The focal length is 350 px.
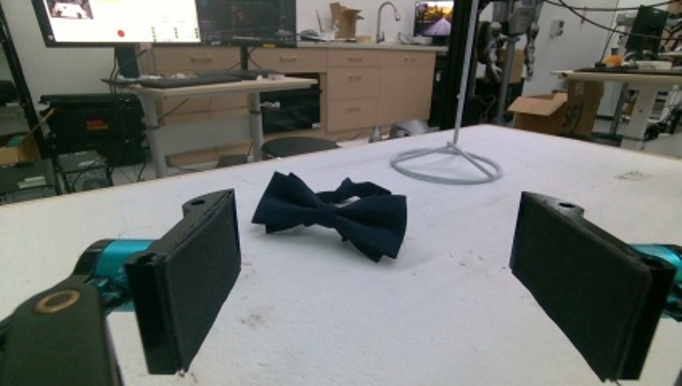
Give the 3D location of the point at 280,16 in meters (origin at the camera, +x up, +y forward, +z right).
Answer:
(0.936, 1.845, -0.322)

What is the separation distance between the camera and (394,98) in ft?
11.111

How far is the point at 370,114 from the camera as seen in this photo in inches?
129.09

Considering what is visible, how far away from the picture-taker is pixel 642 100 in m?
1.682

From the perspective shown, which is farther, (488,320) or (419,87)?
(419,87)

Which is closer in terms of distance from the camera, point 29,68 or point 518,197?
point 518,197

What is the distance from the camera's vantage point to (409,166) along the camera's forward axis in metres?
0.448

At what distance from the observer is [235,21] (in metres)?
1.747

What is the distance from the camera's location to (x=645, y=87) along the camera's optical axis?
1620 millimetres

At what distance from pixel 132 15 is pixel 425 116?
291.2cm

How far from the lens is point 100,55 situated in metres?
2.606

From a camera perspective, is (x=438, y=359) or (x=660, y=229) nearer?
(x=438, y=359)

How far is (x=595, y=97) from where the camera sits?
222.9 cm

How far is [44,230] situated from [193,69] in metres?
2.278

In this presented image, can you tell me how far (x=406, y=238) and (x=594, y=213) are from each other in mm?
194

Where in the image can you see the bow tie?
(335, 213)

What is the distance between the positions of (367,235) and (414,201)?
11.2 centimetres

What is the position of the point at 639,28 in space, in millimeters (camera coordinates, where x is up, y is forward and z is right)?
(1271, 2672, 2295)
